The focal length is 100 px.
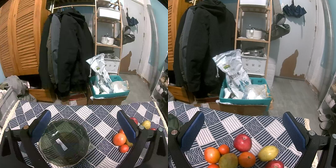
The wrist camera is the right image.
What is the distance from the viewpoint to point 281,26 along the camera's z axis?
68.2 centimetres

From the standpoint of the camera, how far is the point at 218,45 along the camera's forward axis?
638mm

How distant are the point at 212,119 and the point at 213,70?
0.41 m

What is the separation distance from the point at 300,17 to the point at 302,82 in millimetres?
1212

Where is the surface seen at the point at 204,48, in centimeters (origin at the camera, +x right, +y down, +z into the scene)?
(-32.8, -25.4, 57.8)

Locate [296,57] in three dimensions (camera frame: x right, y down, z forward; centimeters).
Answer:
(82.5, -47.5, 156.1)

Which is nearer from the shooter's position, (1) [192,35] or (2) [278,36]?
(1) [192,35]

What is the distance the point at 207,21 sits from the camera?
20.91 inches

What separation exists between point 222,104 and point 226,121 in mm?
217

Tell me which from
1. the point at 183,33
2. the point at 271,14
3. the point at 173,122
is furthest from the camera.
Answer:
the point at 271,14

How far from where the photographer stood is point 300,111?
1.04 m

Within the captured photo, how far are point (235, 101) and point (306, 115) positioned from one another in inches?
35.74

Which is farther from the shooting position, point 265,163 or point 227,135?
point 227,135

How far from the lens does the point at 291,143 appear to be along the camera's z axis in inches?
13.47

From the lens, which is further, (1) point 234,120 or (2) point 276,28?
(2) point 276,28

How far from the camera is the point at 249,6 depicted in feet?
2.02

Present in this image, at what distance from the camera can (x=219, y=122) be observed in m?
0.41

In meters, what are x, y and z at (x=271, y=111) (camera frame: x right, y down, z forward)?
(0.223, 0.302, 1.028)

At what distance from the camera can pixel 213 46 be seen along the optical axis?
61.1 cm

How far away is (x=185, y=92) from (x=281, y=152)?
3.325ft

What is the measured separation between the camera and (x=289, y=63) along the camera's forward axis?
162.7 cm

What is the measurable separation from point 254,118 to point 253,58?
0.52 metres

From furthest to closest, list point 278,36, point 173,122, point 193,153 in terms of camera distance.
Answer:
point 278,36 → point 173,122 → point 193,153
